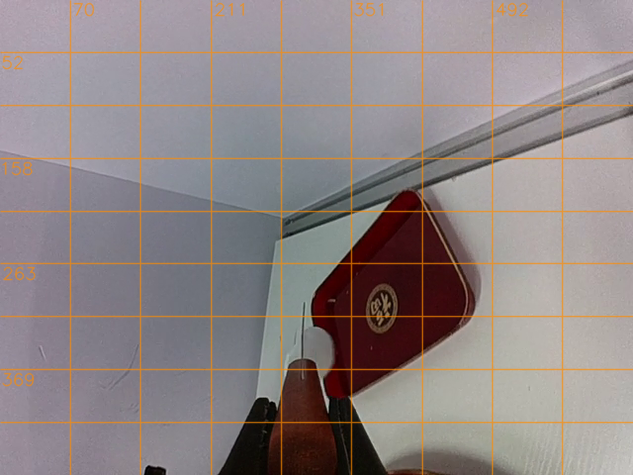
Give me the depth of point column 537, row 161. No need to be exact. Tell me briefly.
Its depth is about 23cm.

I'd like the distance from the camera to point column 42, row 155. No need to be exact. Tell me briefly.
About 52cm from the camera.

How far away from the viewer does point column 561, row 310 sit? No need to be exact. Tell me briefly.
19cm or so.

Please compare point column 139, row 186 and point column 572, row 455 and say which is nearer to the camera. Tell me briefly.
It looks like point column 572, row 455 is nearer.

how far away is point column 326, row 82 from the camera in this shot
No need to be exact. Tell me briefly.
That's 30cm.

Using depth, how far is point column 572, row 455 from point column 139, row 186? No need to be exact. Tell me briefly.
Straight line: 76cm.

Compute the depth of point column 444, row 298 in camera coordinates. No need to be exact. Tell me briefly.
Around 30cm.

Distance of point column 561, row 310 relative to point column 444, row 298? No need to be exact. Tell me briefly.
My estimate is 12cm.

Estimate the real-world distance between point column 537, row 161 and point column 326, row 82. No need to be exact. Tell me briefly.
About 20cm apart.

